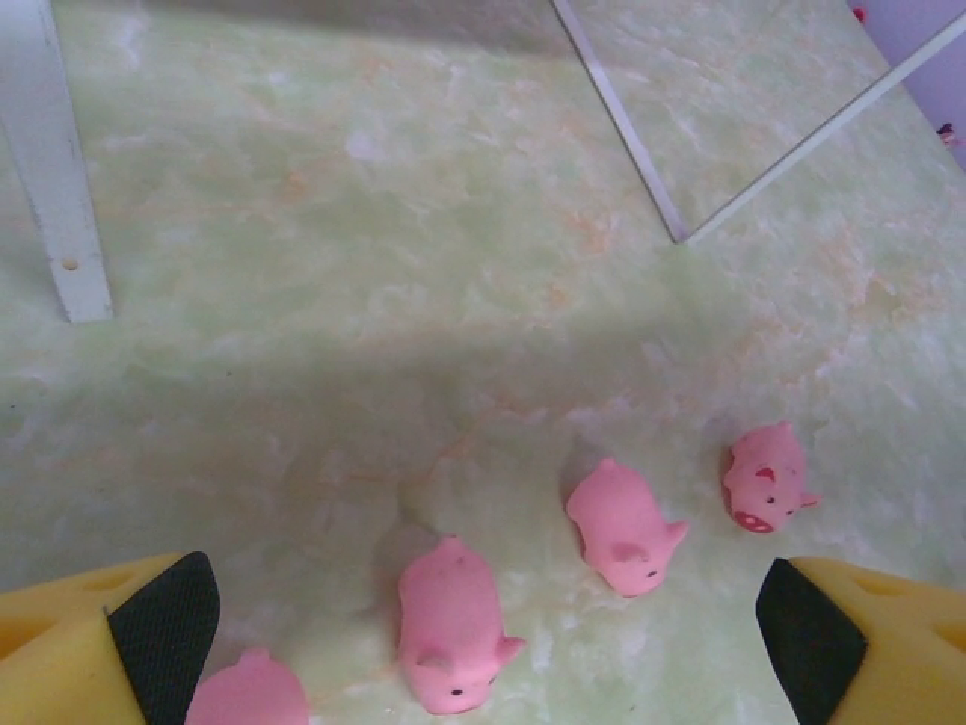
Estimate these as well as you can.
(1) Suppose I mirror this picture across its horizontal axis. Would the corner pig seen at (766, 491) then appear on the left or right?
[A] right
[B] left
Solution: [A]
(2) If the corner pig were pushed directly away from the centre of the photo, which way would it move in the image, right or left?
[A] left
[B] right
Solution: [B]
